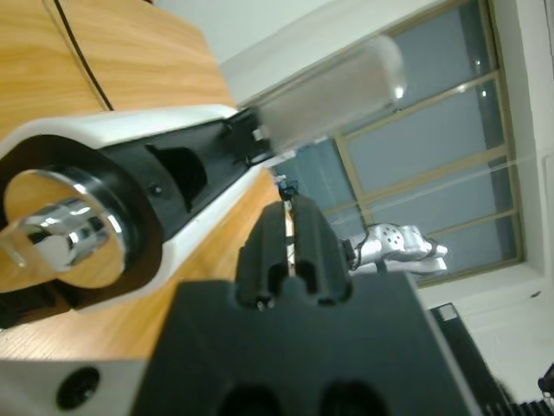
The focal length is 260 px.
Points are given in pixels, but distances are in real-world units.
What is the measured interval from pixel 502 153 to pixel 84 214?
288.5cm

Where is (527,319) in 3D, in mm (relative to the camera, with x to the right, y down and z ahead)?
(2142, 829, 2195)

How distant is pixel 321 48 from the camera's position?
73.38 inches

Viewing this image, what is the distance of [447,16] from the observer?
1.837 m

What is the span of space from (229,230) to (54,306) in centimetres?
44.7

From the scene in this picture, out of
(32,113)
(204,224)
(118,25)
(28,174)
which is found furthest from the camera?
(118,25)

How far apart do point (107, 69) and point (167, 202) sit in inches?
16.41

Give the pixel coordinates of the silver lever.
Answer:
[334, 86]

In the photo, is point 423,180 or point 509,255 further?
point 509,255

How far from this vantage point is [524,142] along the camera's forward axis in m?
1.953

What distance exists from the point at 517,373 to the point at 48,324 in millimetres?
2916

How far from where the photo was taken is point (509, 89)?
6.243 ft

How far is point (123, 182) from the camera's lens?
117 mm

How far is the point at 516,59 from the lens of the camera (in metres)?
1.712

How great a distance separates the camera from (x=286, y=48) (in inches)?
74.97

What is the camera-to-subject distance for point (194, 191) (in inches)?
5.98

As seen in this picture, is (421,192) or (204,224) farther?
(421,192)

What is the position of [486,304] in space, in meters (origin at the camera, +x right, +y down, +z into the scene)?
(1.936, 0.759, 2.417)
